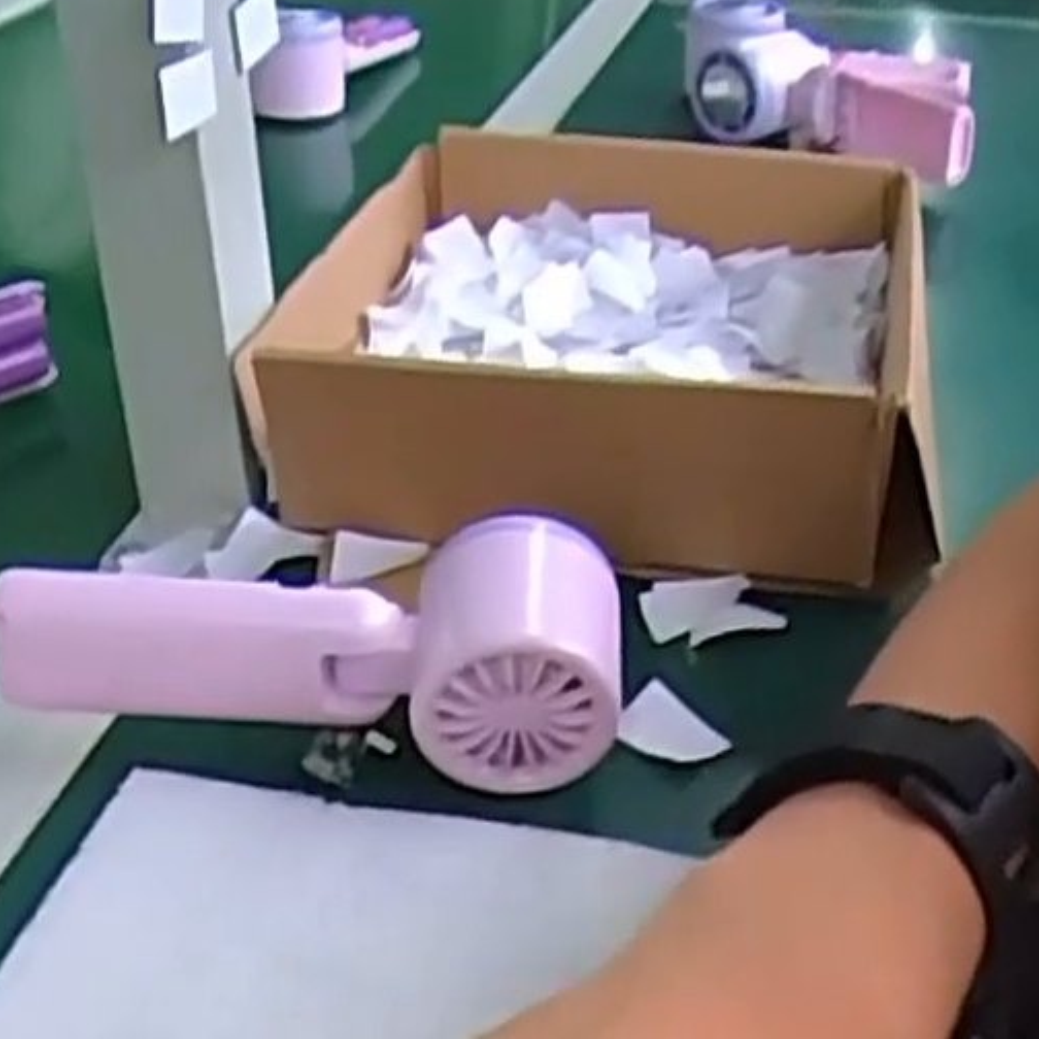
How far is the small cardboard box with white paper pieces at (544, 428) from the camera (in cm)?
57.3
